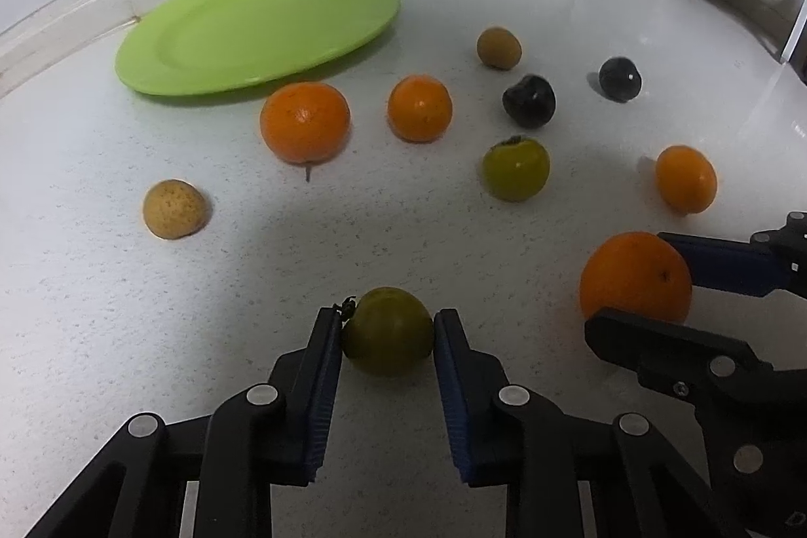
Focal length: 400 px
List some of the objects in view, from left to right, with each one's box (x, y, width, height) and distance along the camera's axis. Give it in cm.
small brown potato: [142, 180, 67, 60]; 14.5 cm
small brown potato: [476, 27, 46, 43]; 22.1 cm
dark purple fruit: [502, 75, 53, 55]; 18.6 cm
dark purple fruit: [599, 56, 43, 47]; 20.7 cm

